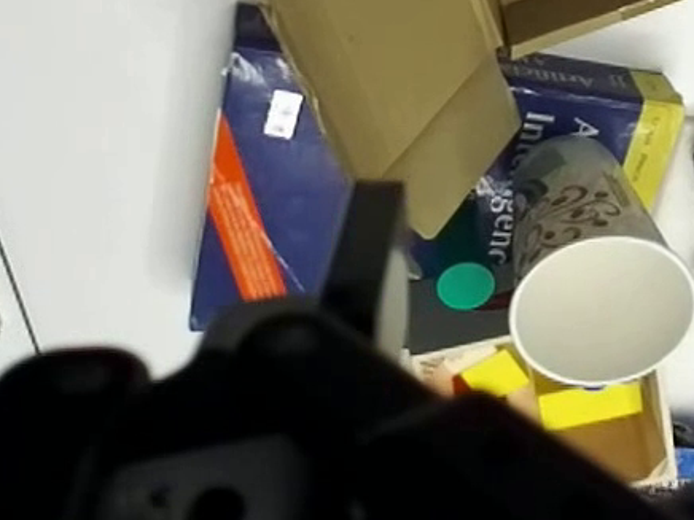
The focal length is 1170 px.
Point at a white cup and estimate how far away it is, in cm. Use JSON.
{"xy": [600, 290], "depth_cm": 53.8}
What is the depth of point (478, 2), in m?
0.575
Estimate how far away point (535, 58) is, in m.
0.628
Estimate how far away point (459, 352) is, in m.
0.617
